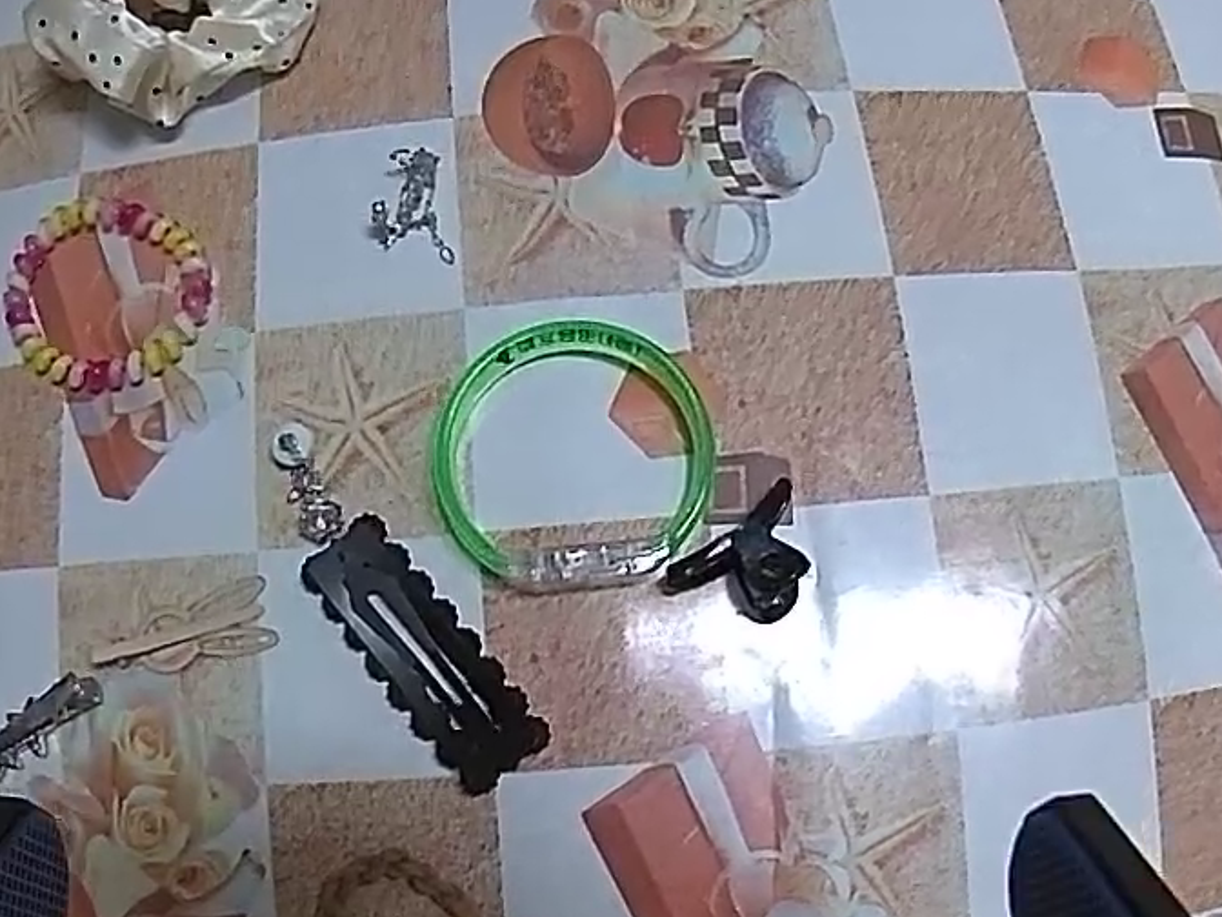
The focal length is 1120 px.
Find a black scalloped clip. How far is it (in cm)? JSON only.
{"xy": [406, 632], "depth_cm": 30.6}
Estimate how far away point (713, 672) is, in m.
0.301
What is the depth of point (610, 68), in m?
0.344
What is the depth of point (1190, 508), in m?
0.301
